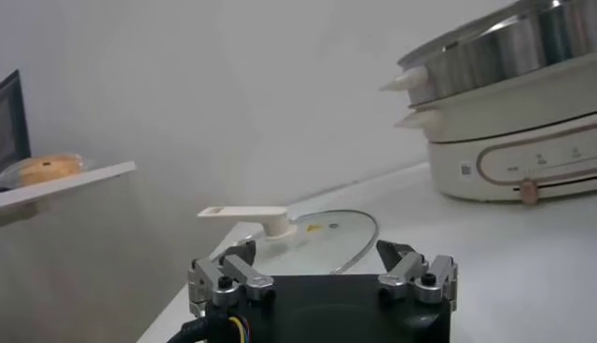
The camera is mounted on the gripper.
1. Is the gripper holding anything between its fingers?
No, it's empty.
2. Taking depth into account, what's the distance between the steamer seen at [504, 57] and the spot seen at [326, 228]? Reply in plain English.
About 30.9 centimeters apart.
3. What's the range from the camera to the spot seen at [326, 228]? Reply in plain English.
It's 46.6 centimeters away.
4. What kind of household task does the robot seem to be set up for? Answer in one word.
Cooking
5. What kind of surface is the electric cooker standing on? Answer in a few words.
A white tabletop
